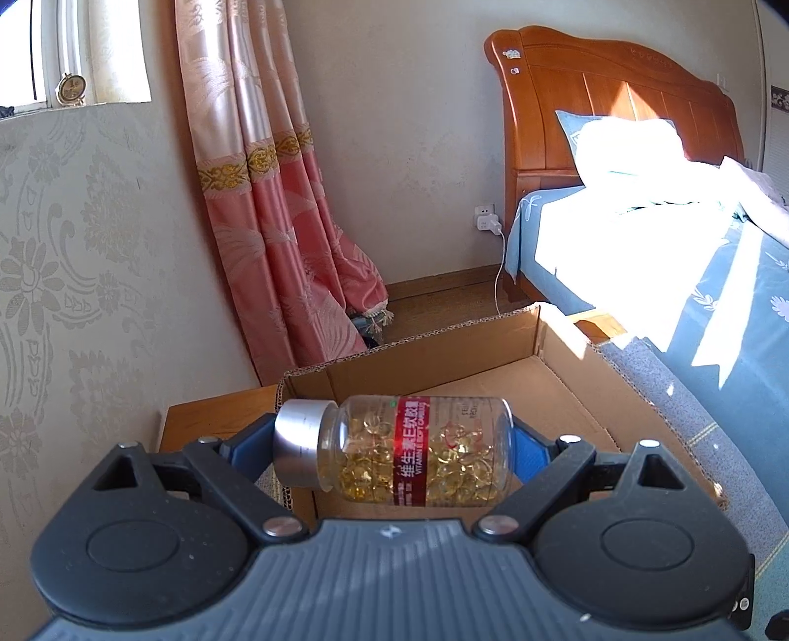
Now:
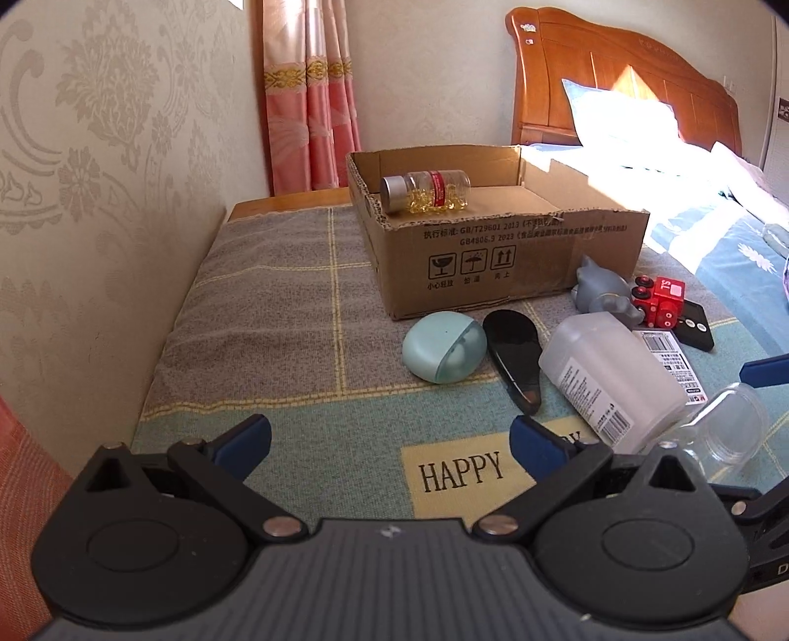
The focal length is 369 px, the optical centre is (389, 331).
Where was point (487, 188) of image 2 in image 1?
[494, 372]
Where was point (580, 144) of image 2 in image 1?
[582, 184]
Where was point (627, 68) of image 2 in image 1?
[623, 85]
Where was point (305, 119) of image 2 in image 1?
[256, 224]
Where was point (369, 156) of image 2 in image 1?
[311, 376]
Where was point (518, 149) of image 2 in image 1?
[536, 305]
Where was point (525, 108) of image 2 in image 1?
[519, 153]
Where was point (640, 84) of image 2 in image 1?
[638, 101]
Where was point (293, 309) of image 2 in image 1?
out of view
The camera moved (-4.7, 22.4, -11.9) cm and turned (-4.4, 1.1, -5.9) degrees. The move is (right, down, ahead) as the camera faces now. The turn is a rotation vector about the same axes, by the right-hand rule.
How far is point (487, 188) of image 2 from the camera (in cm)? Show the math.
Match in image 1: (494, 372)
Lens distortion: too large to triangulate
Depth by eye ≈ 47.1 cm
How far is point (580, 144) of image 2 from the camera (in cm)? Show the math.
Match in image 1: (582, 184)
Lens distortion: too large to triangulate
Depth by eye ≈ 123.9 cm
